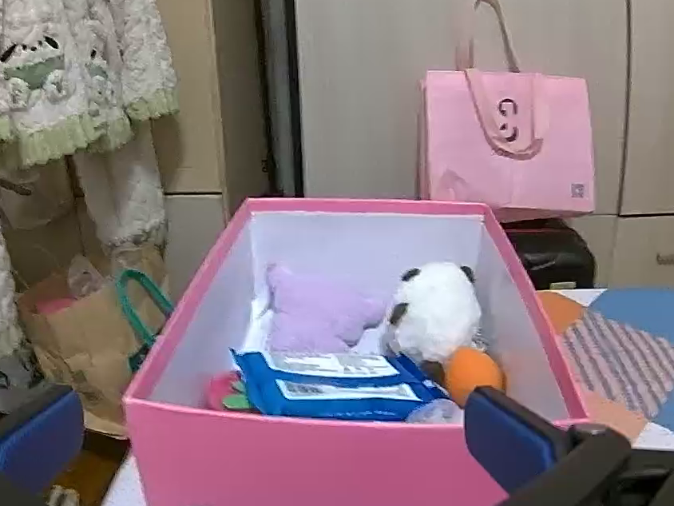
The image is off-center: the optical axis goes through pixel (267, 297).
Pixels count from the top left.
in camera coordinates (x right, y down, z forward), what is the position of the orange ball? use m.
0.126, 0.074, 0.350
